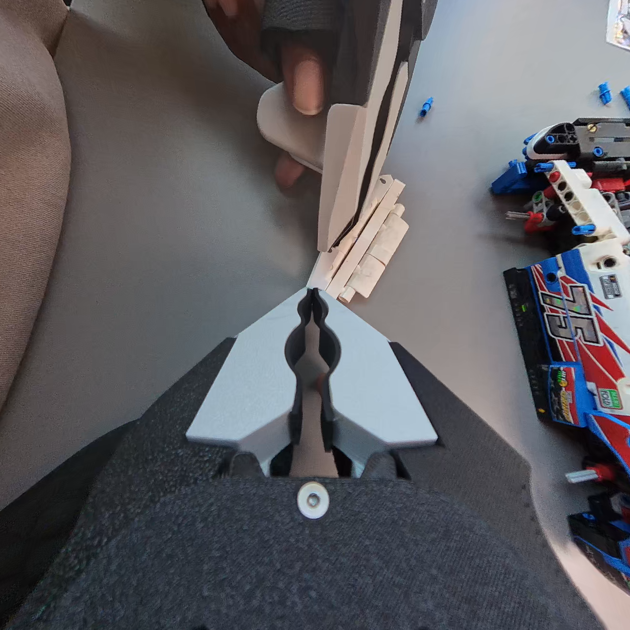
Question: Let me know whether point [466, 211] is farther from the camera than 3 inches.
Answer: Yes.

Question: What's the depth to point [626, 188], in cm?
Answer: 18.3 centimeters.

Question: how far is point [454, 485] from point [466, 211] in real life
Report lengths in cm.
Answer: 18.6 centimeters.

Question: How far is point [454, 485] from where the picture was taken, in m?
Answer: 0.056 meters.

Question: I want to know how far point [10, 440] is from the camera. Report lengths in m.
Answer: 0.131 meters.

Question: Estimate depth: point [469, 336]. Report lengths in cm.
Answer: 17.0 centimeters.

